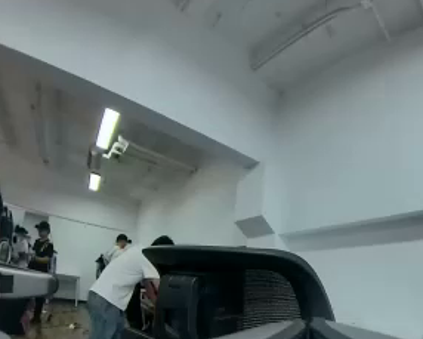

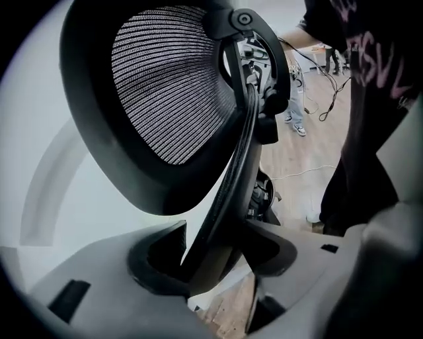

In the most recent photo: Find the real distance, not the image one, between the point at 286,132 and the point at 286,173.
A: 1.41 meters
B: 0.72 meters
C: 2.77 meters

B

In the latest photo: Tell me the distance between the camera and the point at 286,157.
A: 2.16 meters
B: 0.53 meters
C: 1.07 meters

C

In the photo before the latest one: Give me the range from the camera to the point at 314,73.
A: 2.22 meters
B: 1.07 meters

A

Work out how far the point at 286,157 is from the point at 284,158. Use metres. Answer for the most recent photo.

0.03 meters

